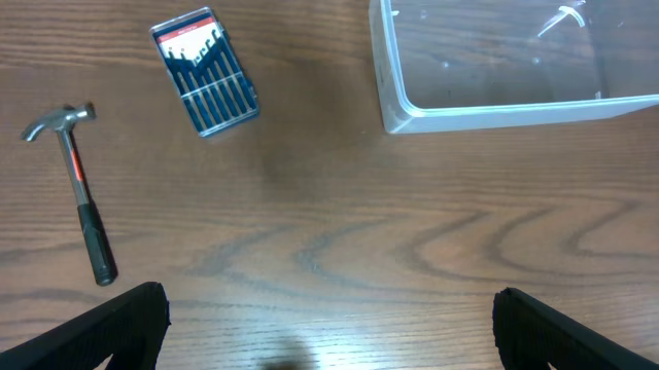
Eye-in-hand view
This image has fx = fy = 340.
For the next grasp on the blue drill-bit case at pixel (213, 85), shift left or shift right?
left
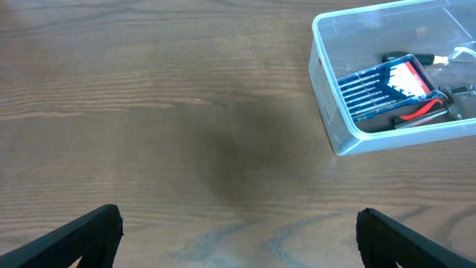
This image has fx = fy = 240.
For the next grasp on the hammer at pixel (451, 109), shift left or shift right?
right
